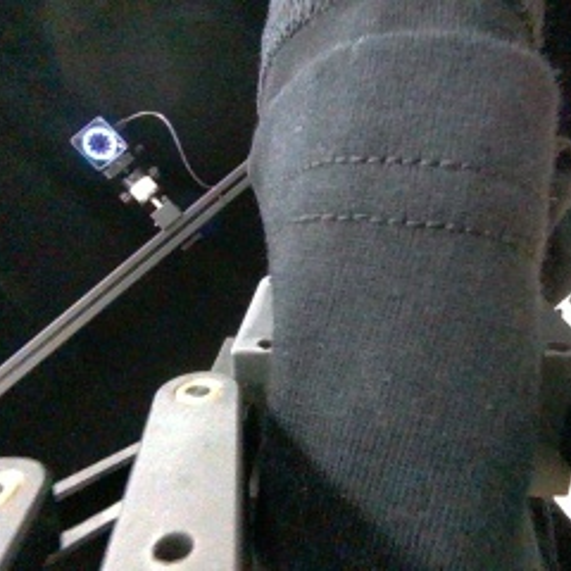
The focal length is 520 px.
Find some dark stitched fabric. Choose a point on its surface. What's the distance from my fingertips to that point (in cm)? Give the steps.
Where the fingertips would meet: pixel (377, 324), depth ≈ 11.2 cm
Dark stitched fabric: pixel (410, 296), depth ≈ 6.5 cm
Ahead = object depth - fingertip depth = 6.5 - 11.2 = -4.7 cm
Right of the fingertips ≈ 0.0 cm
Down from the fingertips ≈ -0.7 cm
Distance = sqrt(ahead^2 + right^2 + down^2) = sqrt((-4.7)^2 + 0.0^2 + (-0.7)^2) = 4.8 cm
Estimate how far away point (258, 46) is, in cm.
100.0
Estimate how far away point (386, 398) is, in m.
0.065
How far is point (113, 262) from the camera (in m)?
1.024
